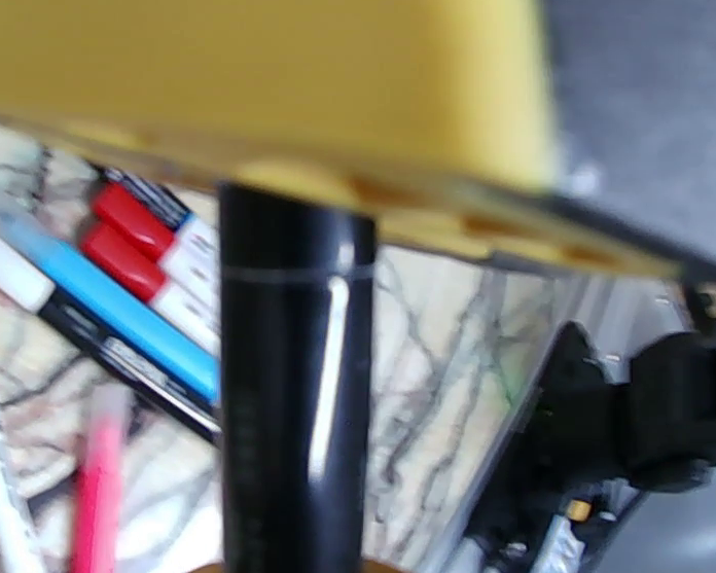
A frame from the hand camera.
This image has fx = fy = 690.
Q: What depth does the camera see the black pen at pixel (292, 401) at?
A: 6.1 cm.
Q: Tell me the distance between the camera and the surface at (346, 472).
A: 6.3 cm.
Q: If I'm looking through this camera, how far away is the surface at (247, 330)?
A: 6.2 cm.
